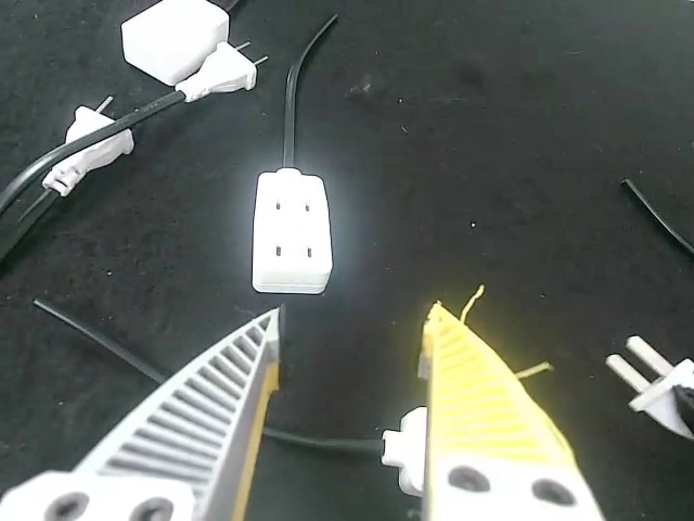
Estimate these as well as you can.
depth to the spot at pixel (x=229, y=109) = 25.2 cm
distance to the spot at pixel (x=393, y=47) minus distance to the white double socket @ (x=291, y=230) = 12.1 cm
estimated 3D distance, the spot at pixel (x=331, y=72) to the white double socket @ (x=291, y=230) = 13.6 cm
